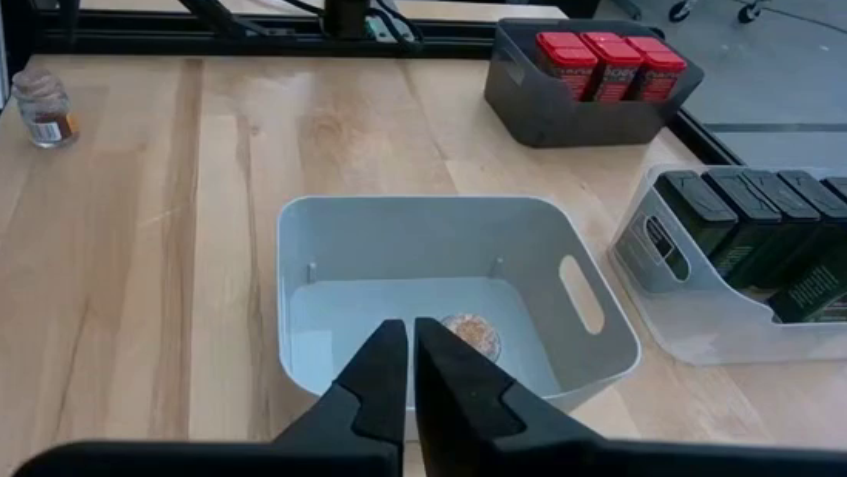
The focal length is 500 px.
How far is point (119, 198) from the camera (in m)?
0.41
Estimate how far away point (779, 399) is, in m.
0.35
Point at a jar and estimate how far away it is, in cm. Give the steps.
Location: (39, 88)
Edge pixels: (31, 69), (58, 146)
Apparent size = sqrt((58 - 31)^2 + (146 - 69)^2) = 82 px
True size: about 6.5 cm
Distance = focal length * true size / apparent size = 500 * 6.5 / 82 = 39.6 cm
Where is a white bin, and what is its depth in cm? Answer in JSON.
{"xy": [384, 257], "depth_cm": 37.3}
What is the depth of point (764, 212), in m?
0.35
